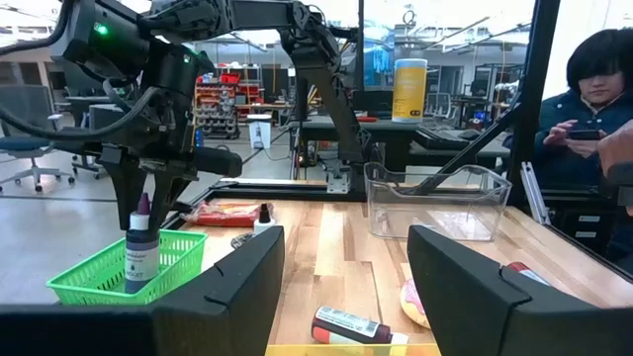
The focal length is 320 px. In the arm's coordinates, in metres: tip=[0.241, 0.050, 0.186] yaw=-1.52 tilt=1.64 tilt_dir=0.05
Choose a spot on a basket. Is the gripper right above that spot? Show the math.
Basket: pixel (110, 272)
Spot straight below the gripper: below the picture
Error right in the picture ≈ -0.277 m
Error up in the picture ≈ 0.252 m
Picture right, in the arm's axes = (cos(yaw), sin(yaw)) = (cos(-1.52), sin(-1.52)) = (0.051, -0.999)
Picture up, in the arm's axes = (-sin(yaw), cos(yaw)) = (0.999, 0.051)
Move = error right · picture right + error up · picture up = -0.277 · (0.051, -0.999) + 0.252 · (0.999, 0.051) = (0.238, 0.290) m
Target = tip + move = (0.241, 0.050) + (0.238, 0.290) = (0.479, 0.340) m
Distance to move = √(0.238² + 0.290²) = 0.375 m
Lined up (within 0.02 m)? 0.375 ≥ 0.02, so no
